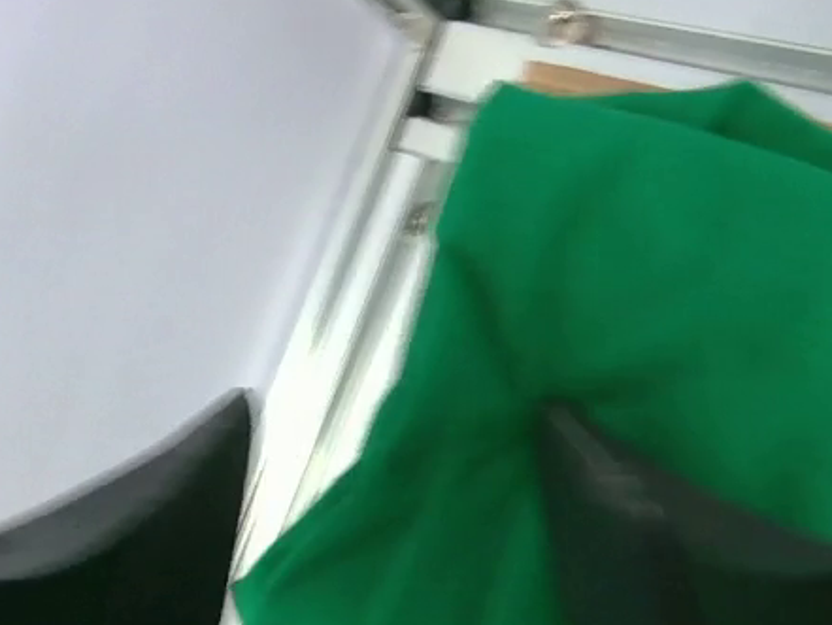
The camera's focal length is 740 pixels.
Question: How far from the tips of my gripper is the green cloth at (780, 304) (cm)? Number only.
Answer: 7.2

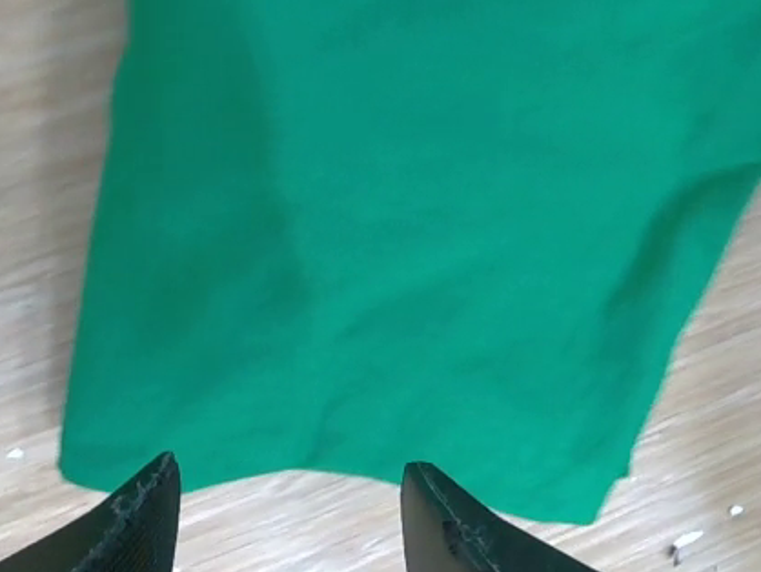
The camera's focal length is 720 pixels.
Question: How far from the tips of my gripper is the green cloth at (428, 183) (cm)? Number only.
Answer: 9.5

